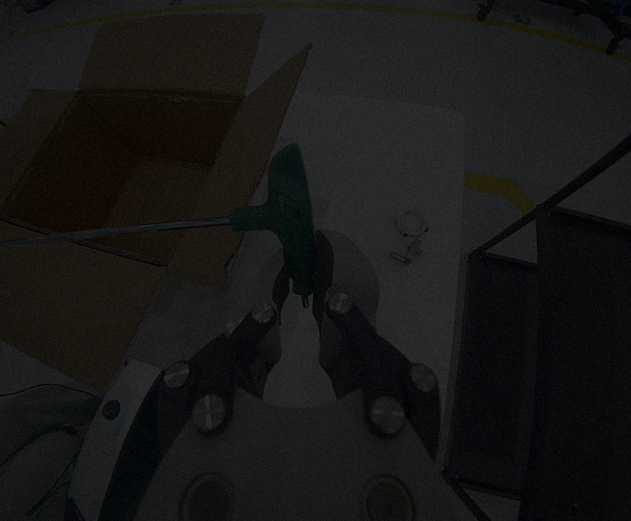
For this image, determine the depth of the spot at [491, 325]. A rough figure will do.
It's roughly 83 cm from the lens.
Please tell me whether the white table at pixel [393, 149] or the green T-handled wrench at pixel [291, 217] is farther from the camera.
Farther: the white table
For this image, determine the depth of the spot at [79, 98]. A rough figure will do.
Approximately 34 cm.
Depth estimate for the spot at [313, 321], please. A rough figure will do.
About 36 cm from the camera.
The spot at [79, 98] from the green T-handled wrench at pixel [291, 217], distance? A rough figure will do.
My estimate is 49 cm.
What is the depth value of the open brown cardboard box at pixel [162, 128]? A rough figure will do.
Close to 38 cm.
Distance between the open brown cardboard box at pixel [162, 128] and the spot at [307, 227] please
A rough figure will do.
Estimated: 41 cm.
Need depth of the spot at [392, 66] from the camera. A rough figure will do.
That's 135 cm.
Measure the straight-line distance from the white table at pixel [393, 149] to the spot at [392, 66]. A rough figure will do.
I get 133 cm.
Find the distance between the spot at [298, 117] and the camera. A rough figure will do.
Estimated at 48 cm.
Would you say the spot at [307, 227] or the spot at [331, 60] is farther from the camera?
The farther one is the spot at [331, 60].
